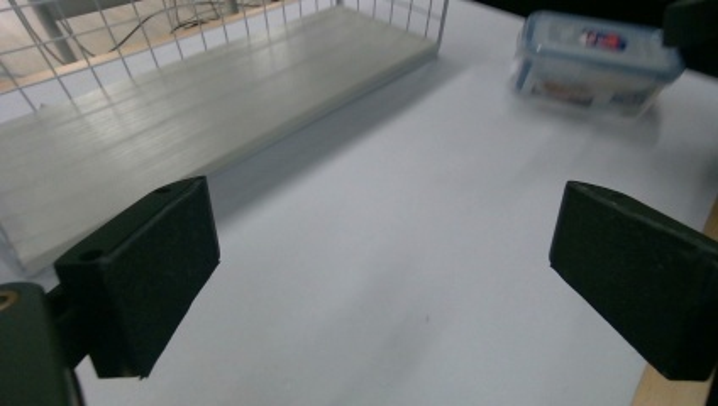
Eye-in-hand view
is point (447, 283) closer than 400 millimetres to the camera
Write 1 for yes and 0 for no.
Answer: 1
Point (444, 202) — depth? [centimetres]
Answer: roughly 25.4 centimetres
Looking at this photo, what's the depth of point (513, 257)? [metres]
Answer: roughly 0.223 metres
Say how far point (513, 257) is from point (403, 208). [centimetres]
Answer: roughly 7.5 centimetres
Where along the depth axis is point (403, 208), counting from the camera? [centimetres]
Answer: roughly 24.8 centimetres
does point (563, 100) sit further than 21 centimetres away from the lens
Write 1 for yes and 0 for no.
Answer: 1
